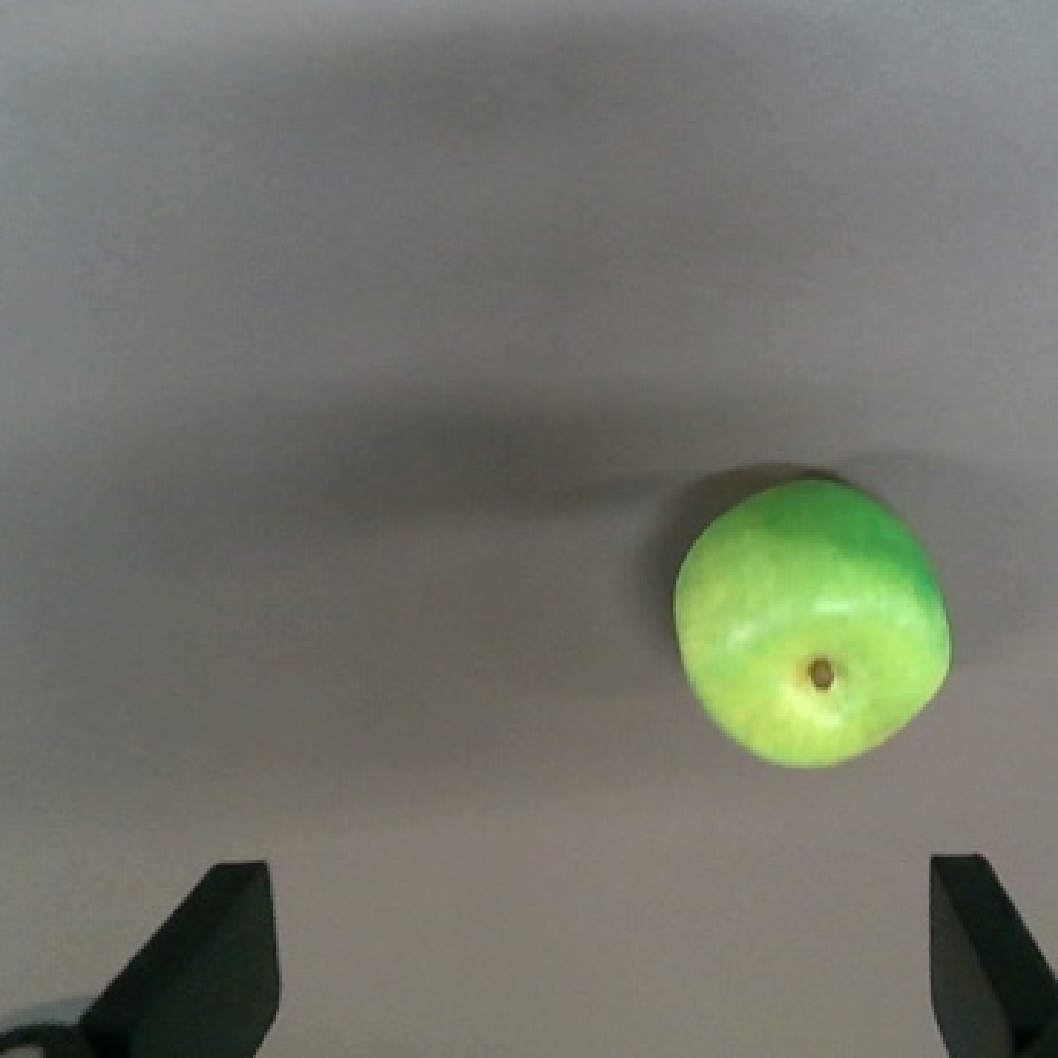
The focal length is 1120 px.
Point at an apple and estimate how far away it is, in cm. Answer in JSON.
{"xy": [812, 619], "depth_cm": 30.8}
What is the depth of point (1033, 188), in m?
0.318
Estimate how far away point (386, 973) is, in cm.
45.6
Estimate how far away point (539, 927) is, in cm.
44.2
